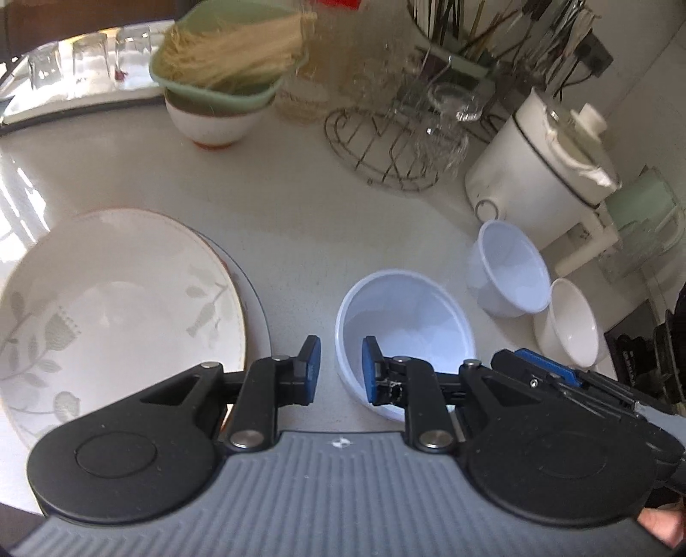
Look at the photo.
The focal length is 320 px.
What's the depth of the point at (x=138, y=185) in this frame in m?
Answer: 0.265 m
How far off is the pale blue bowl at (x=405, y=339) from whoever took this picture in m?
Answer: 0.269 m
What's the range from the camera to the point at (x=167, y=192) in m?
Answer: 0.273 m
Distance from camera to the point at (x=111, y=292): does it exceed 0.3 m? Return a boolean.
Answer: false
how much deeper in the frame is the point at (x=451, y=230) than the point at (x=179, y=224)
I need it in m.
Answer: 0.183 m
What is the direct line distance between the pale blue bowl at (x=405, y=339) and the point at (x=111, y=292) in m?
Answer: 0.243 m
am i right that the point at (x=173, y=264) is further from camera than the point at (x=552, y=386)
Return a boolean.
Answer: true
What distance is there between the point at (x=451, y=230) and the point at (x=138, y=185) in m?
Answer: 0.359 m
